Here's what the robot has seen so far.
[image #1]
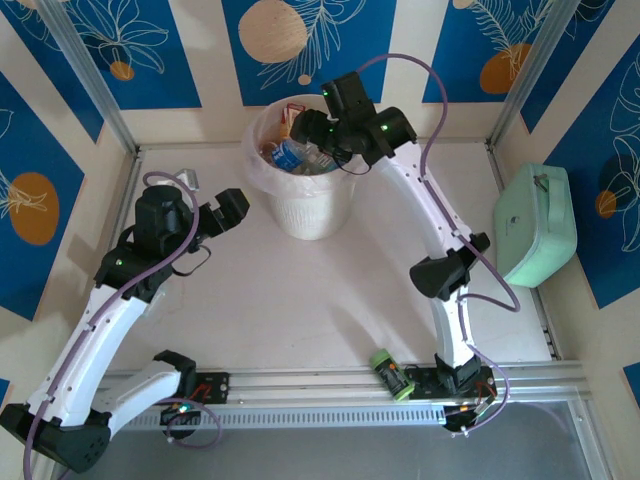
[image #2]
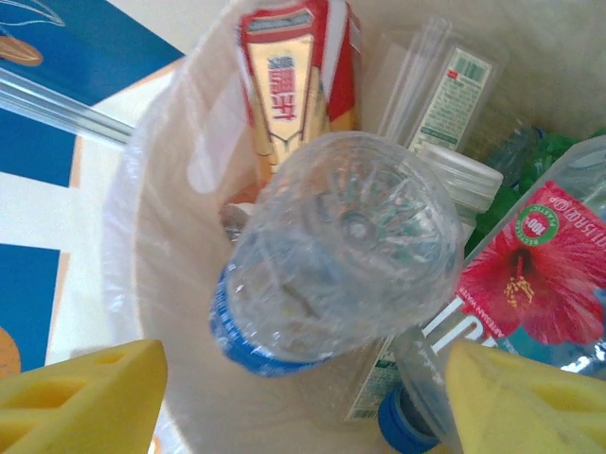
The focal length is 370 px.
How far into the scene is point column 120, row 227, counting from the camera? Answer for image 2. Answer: I'd say 0.200 metres.
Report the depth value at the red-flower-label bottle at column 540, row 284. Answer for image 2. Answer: About 0.110 metres.
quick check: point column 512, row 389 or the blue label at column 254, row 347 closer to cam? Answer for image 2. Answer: Point column 512, row 389 is the nearer one.
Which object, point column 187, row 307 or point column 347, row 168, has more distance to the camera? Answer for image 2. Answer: point column 187, row 307
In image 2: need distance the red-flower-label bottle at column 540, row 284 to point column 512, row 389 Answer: My estimate is 0.055 metres.
